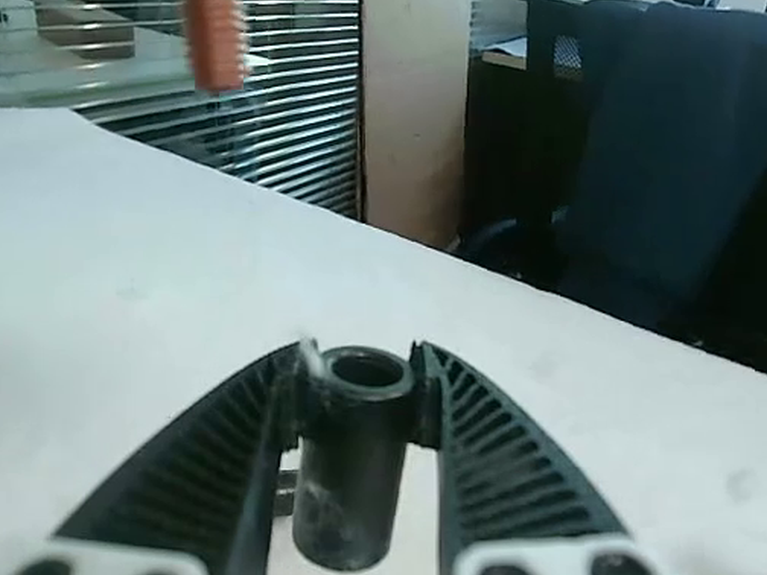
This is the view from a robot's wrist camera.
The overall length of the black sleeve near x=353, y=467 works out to 4.1cm.
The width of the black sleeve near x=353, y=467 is 1.9cm.
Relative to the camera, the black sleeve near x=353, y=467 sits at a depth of 12.1cm.
